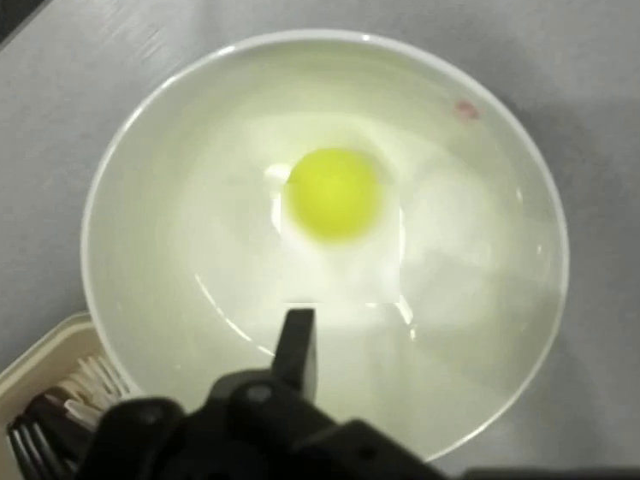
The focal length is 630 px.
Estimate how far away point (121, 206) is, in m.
0.232
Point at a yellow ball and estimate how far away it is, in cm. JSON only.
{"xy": [333, 195], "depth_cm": 25.0}
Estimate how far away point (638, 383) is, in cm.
32.4
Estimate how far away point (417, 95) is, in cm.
23.1
